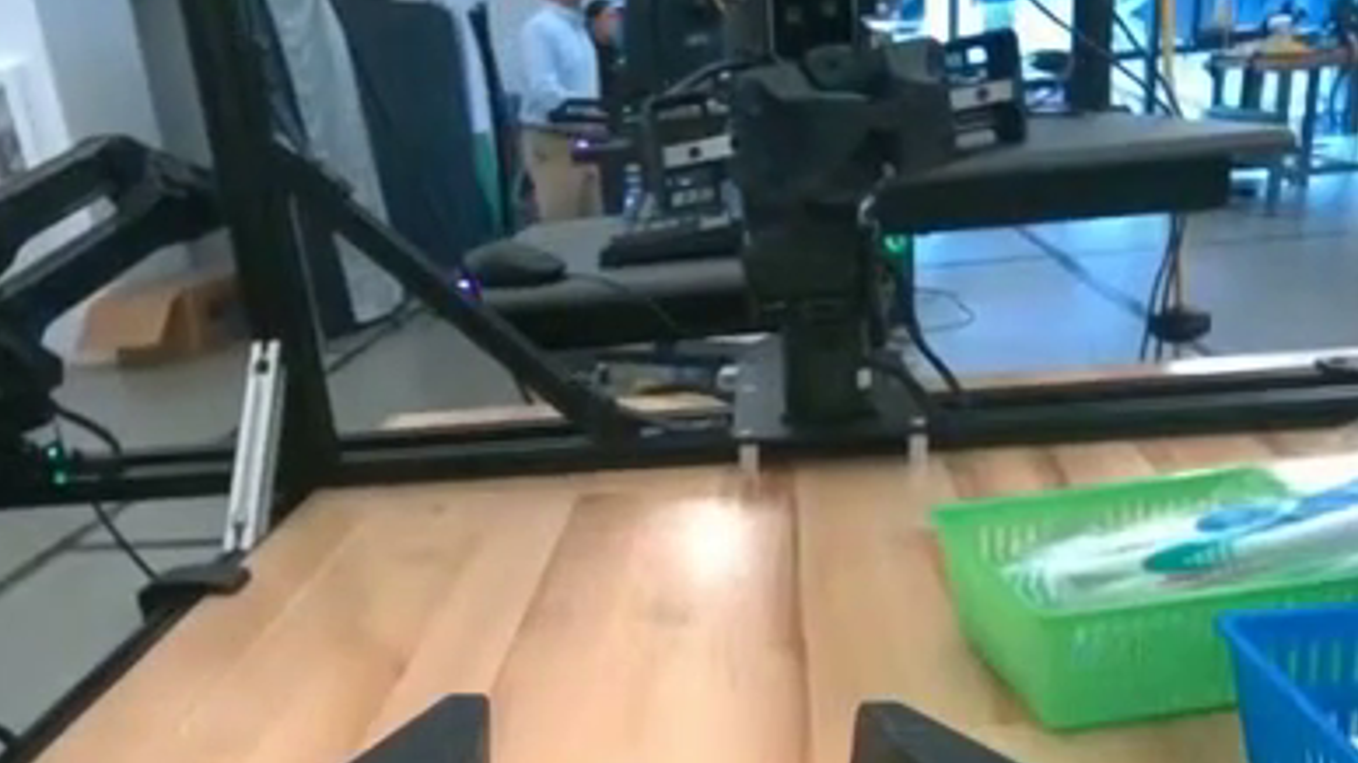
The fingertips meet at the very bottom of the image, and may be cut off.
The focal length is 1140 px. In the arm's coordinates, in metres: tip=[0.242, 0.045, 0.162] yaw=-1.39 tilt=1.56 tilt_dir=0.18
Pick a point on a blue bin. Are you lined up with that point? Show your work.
Blue bin: pixel (1345, 666)
Spot straight below the gripper: below the image
Error right in the image ≈ 0.226 m
Error up in the image ≈ 0.237 m
Image right, in the arm's axes = (cos(yaw), sin(yaw)) = (cos(-1.39), sin(-1.39)) = (0.180, -0.984)
Image up, in the arm's axes = (-sin(yaw), cos(yaw)) = (0.984, 0.180)
Move = error right × image right + error up × image up = 0.226 × (0.180, -0.984) + 0.237 × (0.984, 0.180) = (0.274, -0.180) m
Goal = tip + move = (0.242, 0.045) + (0.274, -0.180) = (0.516, -0.135) m
Length of the move = √(0.274² + (-0.180)²) = 0.328 m
Lined up (within 0.02 m)? 0.328 ≥ 0.02, so no
